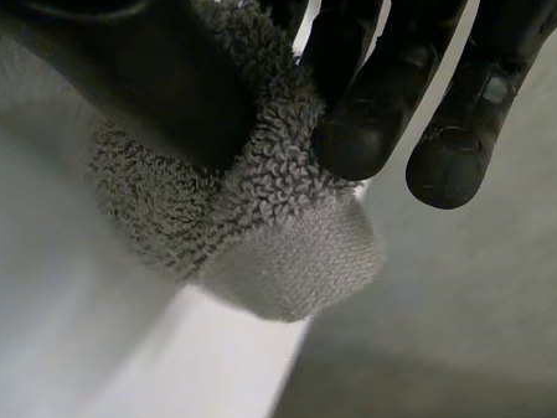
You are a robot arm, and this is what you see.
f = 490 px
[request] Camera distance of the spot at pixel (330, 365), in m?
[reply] About 0.935 m from the camera.
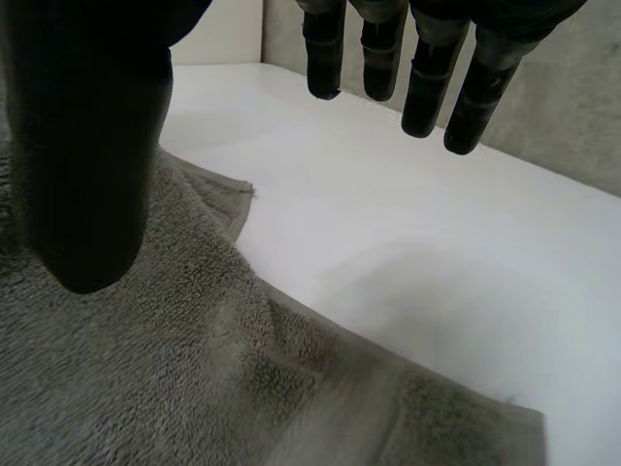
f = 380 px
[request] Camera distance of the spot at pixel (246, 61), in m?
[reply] About 0.865 m from the camera.
